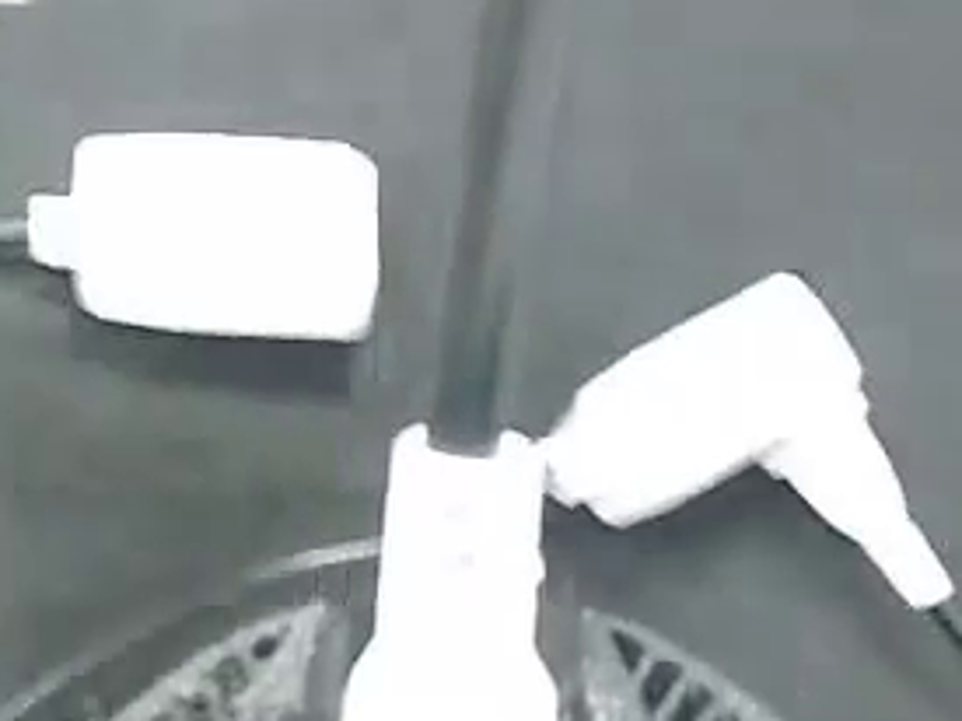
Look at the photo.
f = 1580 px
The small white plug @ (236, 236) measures 3.4 cm across.
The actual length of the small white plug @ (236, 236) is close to 5.9 cm.
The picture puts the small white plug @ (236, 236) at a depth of 26.7 cm.
